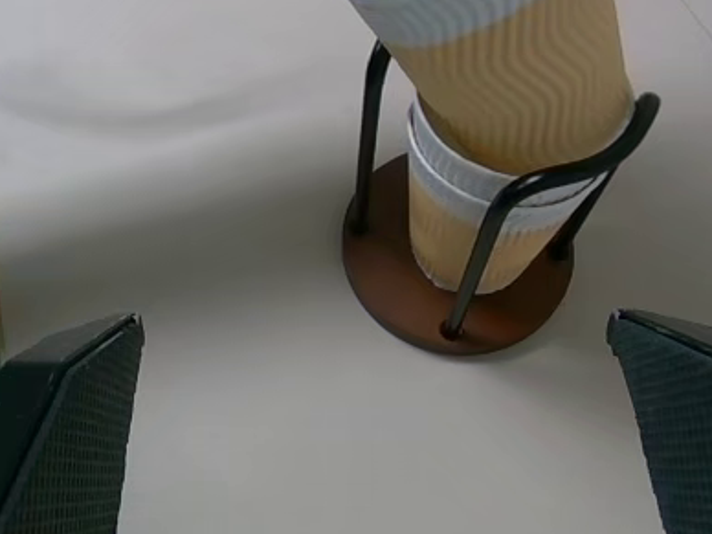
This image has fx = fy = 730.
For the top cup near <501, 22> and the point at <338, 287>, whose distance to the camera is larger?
The point at <338, 287>
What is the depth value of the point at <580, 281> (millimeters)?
335 millimeters
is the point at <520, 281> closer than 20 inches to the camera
Yep
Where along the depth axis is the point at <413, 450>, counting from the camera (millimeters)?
302 millimeters
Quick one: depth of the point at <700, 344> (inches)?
3.4 inches
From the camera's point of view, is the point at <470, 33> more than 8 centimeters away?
Yep
